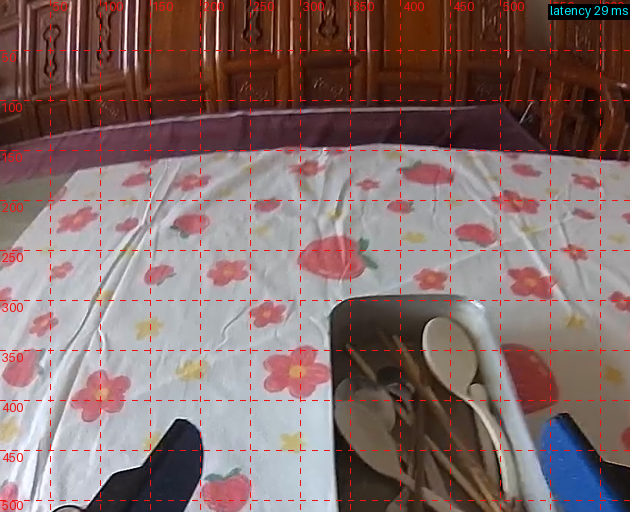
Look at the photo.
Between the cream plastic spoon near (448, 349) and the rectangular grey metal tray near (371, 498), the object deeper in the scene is the cream plastic spoon.
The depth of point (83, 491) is 27.4 centimetres.
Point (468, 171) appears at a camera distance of 65.9 centimetres.
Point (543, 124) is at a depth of 107.1 centimetres.
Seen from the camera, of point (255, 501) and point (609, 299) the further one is point (609, 299).
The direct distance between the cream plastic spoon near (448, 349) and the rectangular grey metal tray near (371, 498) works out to 13.0 centimetres.
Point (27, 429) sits 31.6 centimetres from the camera.
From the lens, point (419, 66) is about 125.2 centimetres away.
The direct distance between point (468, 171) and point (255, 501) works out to 55.6 centimetres.
